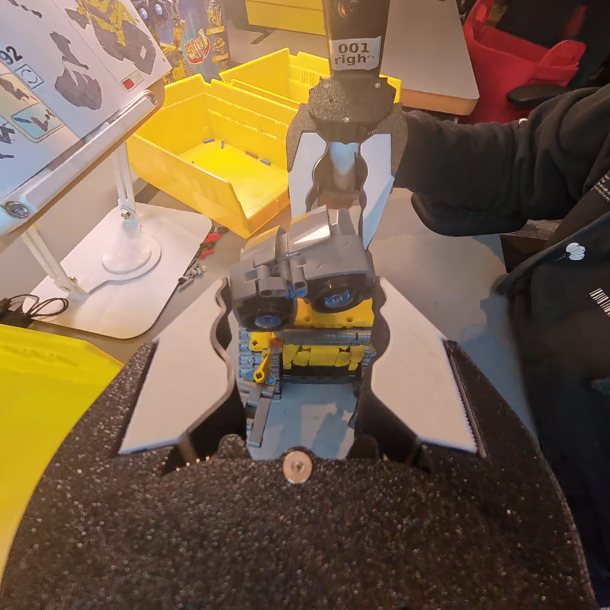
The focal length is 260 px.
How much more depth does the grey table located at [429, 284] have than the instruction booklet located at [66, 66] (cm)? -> ~15.4 cm
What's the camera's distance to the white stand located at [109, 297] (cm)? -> ~32.7 cm
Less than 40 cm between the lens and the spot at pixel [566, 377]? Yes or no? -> yes
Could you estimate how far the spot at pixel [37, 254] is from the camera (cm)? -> ~25.6 cm
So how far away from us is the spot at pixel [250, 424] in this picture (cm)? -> ~17.7 cm
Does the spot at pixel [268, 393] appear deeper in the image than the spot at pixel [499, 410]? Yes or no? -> yes
